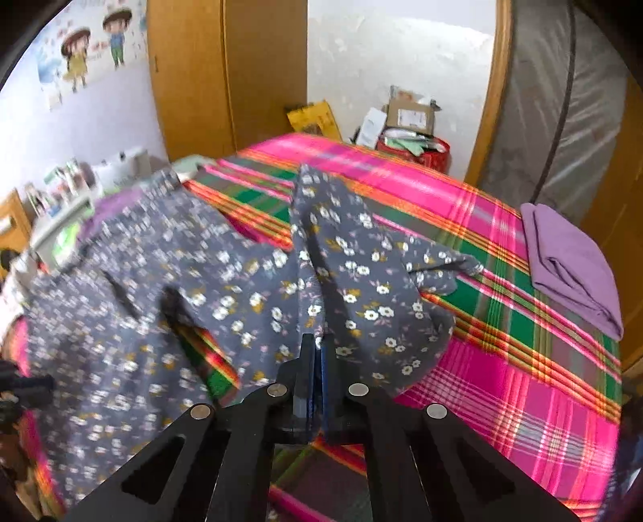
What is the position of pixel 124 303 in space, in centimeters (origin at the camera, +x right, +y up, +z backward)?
(-19.3, -2.7, -18.6)

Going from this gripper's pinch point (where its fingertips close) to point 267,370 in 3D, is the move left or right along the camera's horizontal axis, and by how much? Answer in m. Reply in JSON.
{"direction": "left", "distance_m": 0.033}

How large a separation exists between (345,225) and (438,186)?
278mm

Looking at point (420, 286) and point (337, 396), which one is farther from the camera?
point (420, 286)

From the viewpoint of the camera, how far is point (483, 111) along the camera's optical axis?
72.6 centimetres

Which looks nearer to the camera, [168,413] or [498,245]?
[168,413]

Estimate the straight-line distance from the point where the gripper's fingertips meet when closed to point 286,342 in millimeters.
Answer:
26

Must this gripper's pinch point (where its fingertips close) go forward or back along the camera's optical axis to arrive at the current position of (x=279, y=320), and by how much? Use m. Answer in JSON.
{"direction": "forward", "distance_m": 0.021}

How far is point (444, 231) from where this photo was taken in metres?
0.279

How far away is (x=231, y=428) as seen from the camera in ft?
0.198

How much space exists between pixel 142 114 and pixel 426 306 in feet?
5.961

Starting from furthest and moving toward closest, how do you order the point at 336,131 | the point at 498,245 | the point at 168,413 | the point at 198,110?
1. the point at 336,131
2. the point at 198,110
3. the point at 498,245
4. the point at 168,413

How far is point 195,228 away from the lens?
22.9cm

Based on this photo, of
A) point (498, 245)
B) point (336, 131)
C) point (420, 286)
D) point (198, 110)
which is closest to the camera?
point (420, 286)

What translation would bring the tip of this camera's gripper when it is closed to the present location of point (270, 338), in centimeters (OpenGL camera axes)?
(-3.2, -0.2, -1.7)

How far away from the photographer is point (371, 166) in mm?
389

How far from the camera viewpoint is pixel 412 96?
32.50 inches

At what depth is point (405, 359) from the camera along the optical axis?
5.50 inches

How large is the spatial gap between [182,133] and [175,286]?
1.223 m

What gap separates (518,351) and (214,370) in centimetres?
26.5

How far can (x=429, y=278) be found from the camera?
0.201m

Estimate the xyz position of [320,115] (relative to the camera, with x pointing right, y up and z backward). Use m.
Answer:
(-0.002, 0.832, -1.101)

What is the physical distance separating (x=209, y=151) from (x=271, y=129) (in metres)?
0.338

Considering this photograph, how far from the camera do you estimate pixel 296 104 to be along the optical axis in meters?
1.143

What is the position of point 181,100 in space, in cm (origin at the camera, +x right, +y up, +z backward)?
(-65.8, 82.5, -81.4)

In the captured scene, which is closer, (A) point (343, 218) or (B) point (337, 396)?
(B) point (337, 396)

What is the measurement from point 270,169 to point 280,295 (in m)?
0.295
